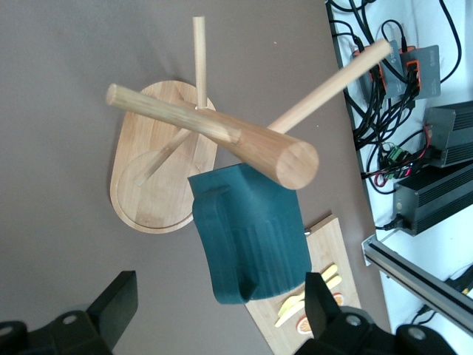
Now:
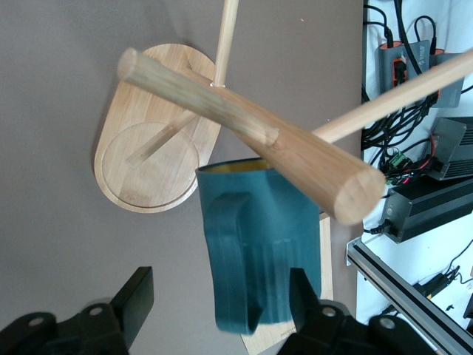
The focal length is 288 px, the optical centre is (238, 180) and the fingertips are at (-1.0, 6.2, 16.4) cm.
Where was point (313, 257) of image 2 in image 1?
[294, 235]
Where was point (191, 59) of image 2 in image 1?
[182, 91]
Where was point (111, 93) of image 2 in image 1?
[118, 131]
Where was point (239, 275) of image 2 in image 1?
[227, 251]
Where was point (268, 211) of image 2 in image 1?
[246, 198]
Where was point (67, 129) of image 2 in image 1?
[84, 167]
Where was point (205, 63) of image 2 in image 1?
[195, 92]
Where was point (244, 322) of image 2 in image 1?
[237, 292]
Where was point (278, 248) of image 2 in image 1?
[261, 228]
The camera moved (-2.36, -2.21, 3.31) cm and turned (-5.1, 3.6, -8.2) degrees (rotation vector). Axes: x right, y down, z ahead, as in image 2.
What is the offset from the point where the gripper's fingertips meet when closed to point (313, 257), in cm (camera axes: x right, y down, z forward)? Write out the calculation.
Match in image 1: (294, 235)
Lens distortion: small
With the camera's turn undone = (294, 235) rotated by (5.1, -3.6, 8.2) degrees = (268, 214)
Parallax in x = 268 − 313 = -45 px
Pixels from centre = 268 − 238 = 30 px
Depth = (focal length × move right − pixels from centre × move ahead) ÷ parallax = (288 × (-2.36) − 30 × 3.31) ÷ (-45) = (-679.68 − 99.3) ÷ (-45) = -778.98 ÷ (-45) = 17.3 cm
Right of the camera = (x − centre x) × depth ÷ focal length = (313 − 238) × 17.3 ÷ 288 = 4.5 cm
Down from the camera = (y − centre y) × depth ÷ focal length = (257 − 180) × 17.3 ÷ 288 = 4.6 cm
Offset = (right, down, depth) − fingertips = (4.5, 4.6, 17.3) − (-1.0, 6.2, 16.4) = (5.5, -1.6, 0.9) cm
Would closing now pinch that exact spot? no
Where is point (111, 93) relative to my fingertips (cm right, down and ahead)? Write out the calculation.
Match in image 1: (118, 131)
Lens distortion: small, but the point shifts too little to triangulate reliably
Depth by eye ≈ 31.5 cm
Right of the camera = (x − centre x) × depth ÷ focal length = (111 − 238) × 31.5 ÷ 288 = -13.9 cm
Down from the camera = (y − centre y) × depth ÷ focal length = (93 − 180) × 31.5 ÷ 288 = -9.5 cm
Offset = (right, down, depth) − fingertips = (-13.9, -9.5, 31.5) − (-1.0, 6.2, 16.4) = (-12.9, -15.7, 15.1) cm
Would closing now pinch that exact spot? no
